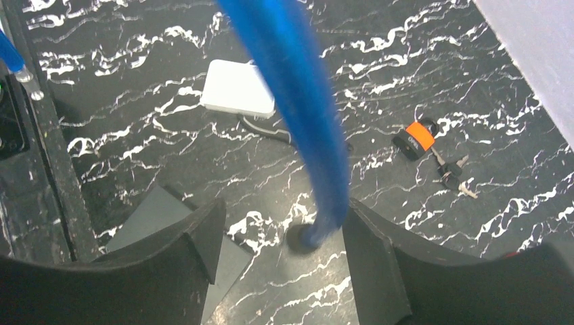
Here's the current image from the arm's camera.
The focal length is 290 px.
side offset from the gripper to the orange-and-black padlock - 19.1 cm to the right
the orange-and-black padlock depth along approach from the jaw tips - 21.3 cm
